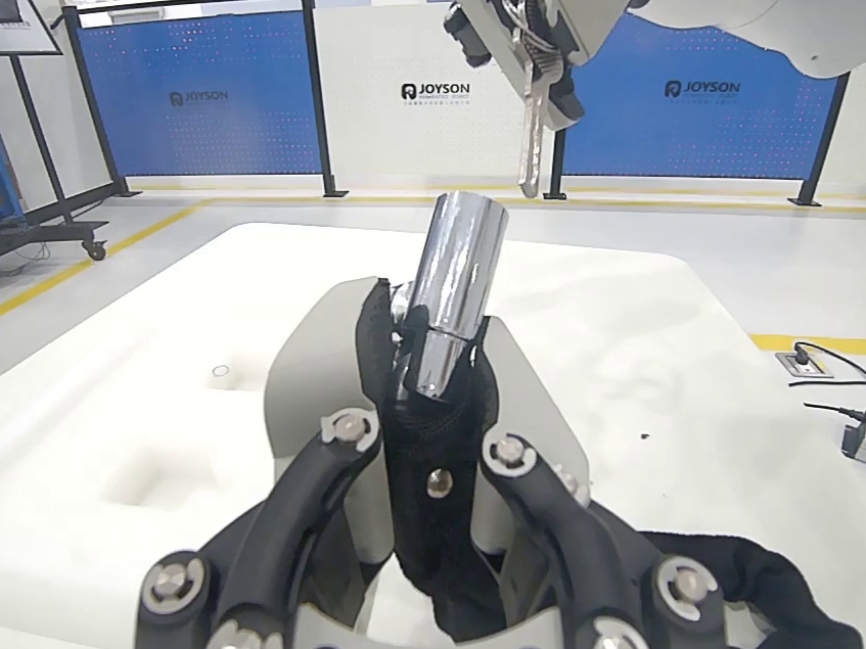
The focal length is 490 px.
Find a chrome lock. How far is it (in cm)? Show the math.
Pixel: (454, 281)
Opposite edges: (420, 390), (478, 194)
Apparent span = √((478 - 420)² + (390 - 194)²) = 204 px
Physical span ≈ 5.0 cm
Distance from the camera = focal length · physical span / apparent span = 490 · 5.0 / 204 = 12.0 cm
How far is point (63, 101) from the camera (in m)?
2.929
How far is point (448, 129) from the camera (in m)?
2.998
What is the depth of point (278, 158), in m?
3.195
